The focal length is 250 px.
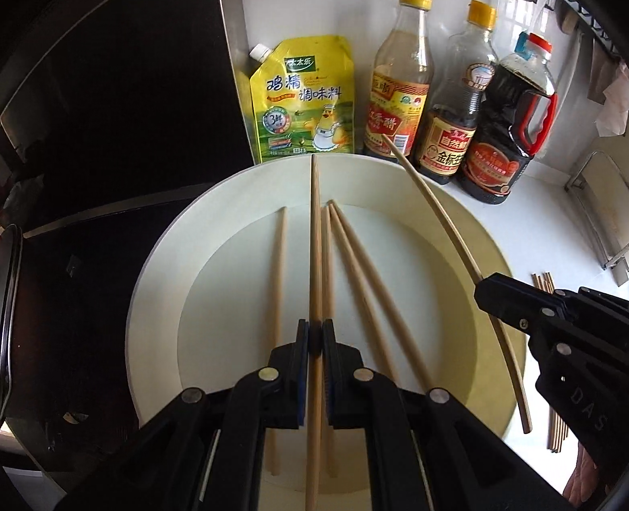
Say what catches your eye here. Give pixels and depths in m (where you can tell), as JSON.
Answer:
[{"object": "white plate", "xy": [162, 277], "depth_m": 0.168}, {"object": "vinegar bottle", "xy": [400, 83], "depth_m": 0.192}, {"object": "dark soy jug", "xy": [513, 128]}, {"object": "yellow seasoning pouch", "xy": [303, 100], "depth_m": 0.258}, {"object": "black cooktop", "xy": [87, 290]}, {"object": "sauce bottle", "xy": [456, 116], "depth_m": 0.213}]

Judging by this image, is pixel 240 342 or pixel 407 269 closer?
pixel 240 342

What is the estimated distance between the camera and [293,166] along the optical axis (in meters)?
0.209

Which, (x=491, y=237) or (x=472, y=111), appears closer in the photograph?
(x=491, y=237)

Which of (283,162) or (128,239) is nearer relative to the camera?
(283,162)

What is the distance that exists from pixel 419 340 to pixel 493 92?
0.952 ft

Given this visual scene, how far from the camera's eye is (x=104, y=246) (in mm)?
261

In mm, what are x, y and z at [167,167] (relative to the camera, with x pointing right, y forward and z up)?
(-187, 261, 114)

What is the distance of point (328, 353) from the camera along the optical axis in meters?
0.091

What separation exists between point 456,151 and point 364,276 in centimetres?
20.0

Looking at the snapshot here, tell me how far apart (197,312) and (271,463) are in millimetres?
139

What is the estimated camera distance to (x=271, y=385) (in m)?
0.072

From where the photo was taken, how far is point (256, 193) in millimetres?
217

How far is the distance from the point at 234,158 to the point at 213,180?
0.046m

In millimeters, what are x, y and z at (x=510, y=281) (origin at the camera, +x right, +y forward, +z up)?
(107, 103, -13)

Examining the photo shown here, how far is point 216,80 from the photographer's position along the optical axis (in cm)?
17.8

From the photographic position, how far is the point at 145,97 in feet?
0.563

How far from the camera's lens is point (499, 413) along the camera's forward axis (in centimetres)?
10.5
